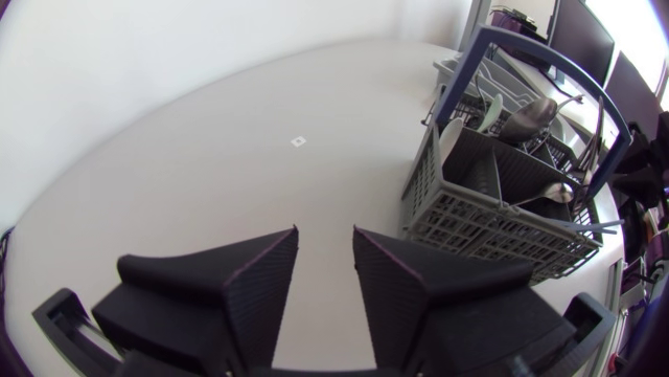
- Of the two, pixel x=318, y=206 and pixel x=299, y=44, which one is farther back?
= pixel x=299, y=44
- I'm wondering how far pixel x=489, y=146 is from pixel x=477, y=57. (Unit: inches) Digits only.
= 3.9
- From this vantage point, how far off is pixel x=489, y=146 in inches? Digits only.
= 8.0
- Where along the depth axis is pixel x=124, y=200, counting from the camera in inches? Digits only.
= 9.7
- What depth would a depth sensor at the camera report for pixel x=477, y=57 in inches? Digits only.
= 6.0
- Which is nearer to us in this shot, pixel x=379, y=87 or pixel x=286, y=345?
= pixel x=286, y=345
